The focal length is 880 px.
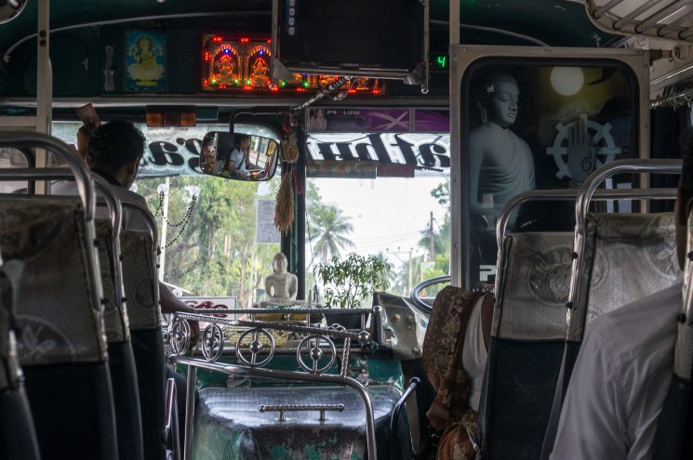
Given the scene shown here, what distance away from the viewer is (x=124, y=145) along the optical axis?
322 centimetres

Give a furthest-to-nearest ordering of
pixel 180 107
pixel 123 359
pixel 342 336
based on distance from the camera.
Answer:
pixel 180 107
pixel 342 336
pixel 123 359

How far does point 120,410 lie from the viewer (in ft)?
7.15

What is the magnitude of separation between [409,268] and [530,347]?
17.4 ft

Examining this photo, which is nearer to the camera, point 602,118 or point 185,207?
point 602,118

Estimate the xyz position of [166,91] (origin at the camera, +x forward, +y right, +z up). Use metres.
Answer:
(6.91, -1.40, 1.08)

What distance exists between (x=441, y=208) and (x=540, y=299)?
5.29 meters

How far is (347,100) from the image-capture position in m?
7.11

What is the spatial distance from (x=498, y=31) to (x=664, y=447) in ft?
19.1

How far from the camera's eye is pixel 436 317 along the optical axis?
3.03 metres

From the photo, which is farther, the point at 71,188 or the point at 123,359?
the point at 71,188

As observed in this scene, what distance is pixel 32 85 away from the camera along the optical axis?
678 centimetres

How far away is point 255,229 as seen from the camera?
24.3ft

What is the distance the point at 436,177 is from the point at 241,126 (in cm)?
172

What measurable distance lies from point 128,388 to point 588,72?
3.10 meters

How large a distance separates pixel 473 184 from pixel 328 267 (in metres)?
1.79

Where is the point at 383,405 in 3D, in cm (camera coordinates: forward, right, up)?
(349, 15, -70)

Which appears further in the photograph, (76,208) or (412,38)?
(412,38)

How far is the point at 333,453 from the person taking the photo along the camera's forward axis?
310cm

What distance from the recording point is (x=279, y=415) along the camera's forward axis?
3.19 m

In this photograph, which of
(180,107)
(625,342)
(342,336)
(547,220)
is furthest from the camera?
(180,107)

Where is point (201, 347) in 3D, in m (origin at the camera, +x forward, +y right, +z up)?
(3.74, -0.61, -0.50)

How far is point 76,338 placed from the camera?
163cm
